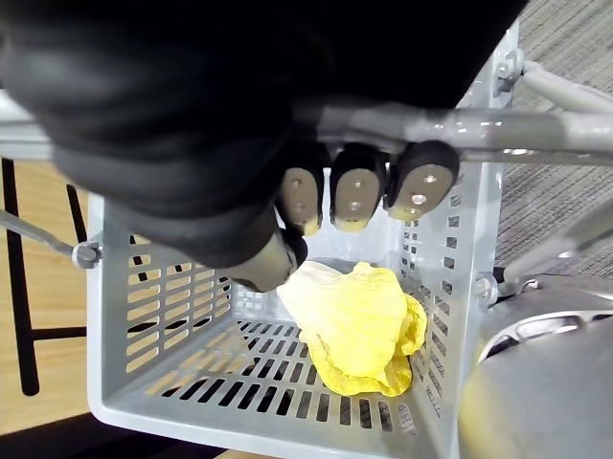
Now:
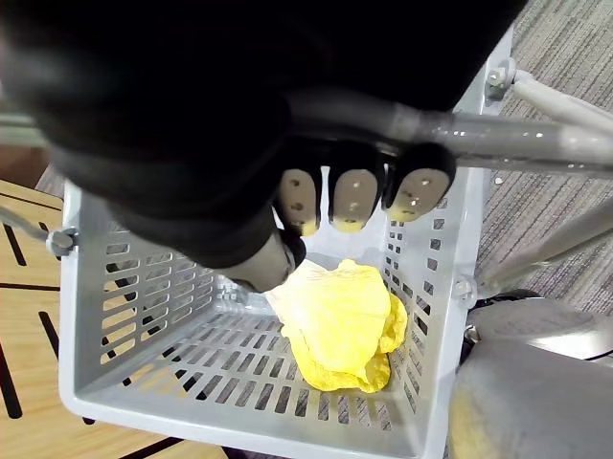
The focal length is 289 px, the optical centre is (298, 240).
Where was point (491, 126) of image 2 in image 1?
moved
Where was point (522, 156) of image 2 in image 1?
on the gripper
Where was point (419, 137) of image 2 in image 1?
on the gripper
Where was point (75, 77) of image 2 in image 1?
on the gripper
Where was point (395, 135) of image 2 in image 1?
on the gripper
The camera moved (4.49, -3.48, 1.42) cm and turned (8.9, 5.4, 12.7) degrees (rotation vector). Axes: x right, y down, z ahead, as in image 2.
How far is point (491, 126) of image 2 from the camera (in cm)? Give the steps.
Same point in image 1: it moved, so can't triangulate
Depth ~ 6.9 cm
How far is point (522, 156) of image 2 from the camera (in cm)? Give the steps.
Same point in image 1: it moves with the camera, so can't triangulate
Depth ~ 7.3 cm
